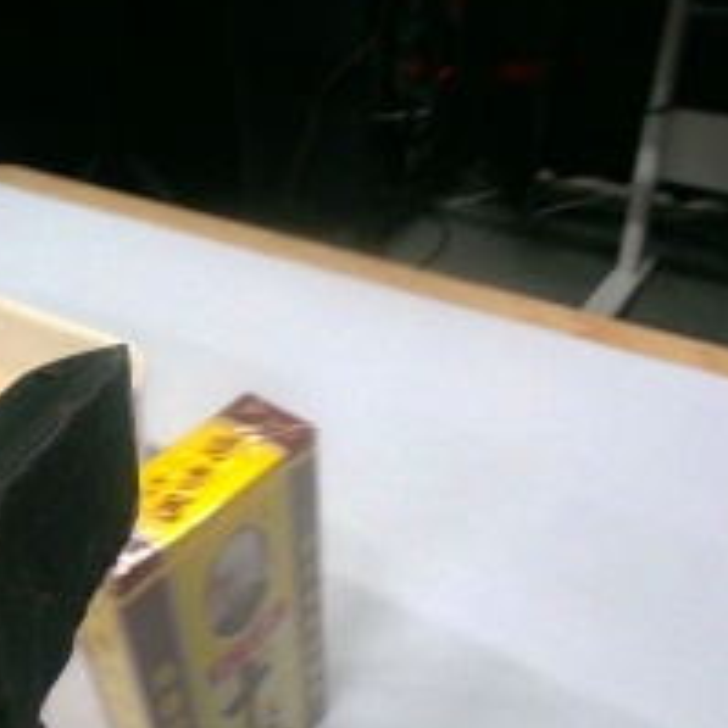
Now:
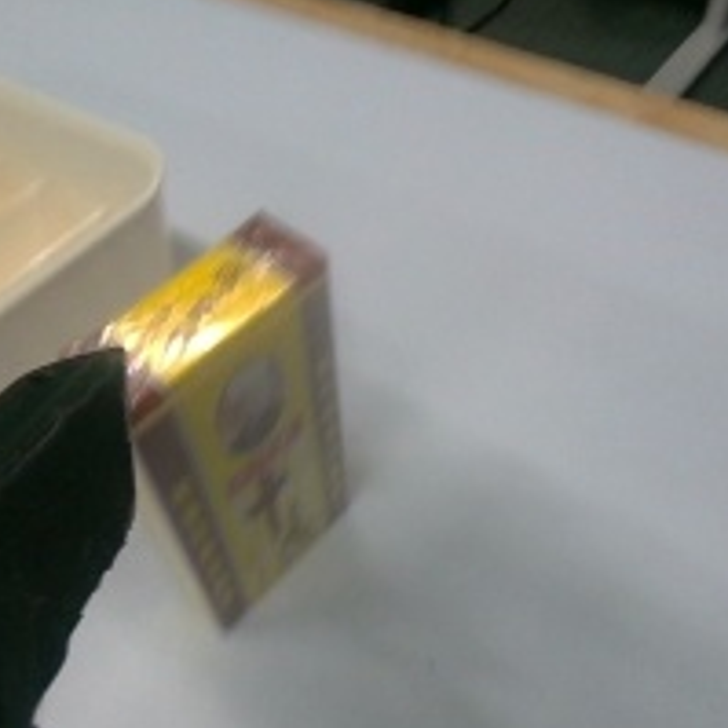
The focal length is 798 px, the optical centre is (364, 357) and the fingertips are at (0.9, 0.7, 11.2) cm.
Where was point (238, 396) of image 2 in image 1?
[226, 571]
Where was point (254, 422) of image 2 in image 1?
[238, 603]
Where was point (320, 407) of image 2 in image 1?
[302, 592]
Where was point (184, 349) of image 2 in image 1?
[176, 518]
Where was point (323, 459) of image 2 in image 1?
[303, 653]
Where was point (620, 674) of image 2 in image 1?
out of view
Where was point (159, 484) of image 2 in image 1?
[142, 668]
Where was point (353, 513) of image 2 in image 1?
[329, 721]
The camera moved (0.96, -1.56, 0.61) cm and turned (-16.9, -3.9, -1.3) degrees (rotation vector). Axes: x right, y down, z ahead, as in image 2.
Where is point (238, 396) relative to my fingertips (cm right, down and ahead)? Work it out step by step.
In image 1: (226, 571)
Lens distortion: small
Without the rotation = (226, 571) rotated by (16.9, 3.9, 1.3) degrees = (283, 327)
Shift in y = 327 - 396 = -69 px
Pixels from centre = 327 - 357 = -30 px
Depth = (focal length * move down - pixels from centre * move ahead) / shift = (798 * (-1.56) - (-30) * 0.61) / (-69) = (-1244.88 - (-18.3)) / (-69) = -1226.58 / (-69) = 17.8 cm
Right of the camera = (x - centre x) * depth / focal length = (238 - 364) * 17.8 / 798 = -2.8 cm
Down from the camera = (y - centre y) * depth / focal length = (396 - 357) * 17.8 / 798 = 0.9 cm
From the fingertips = (right, down, depth) - fingertips = (-2.8, 0.9, 17.8) - (0.9, 0.7, 11.2) = (-3.7, 0.2, 6.6) cm
Would closing now pinch that exact spot? no
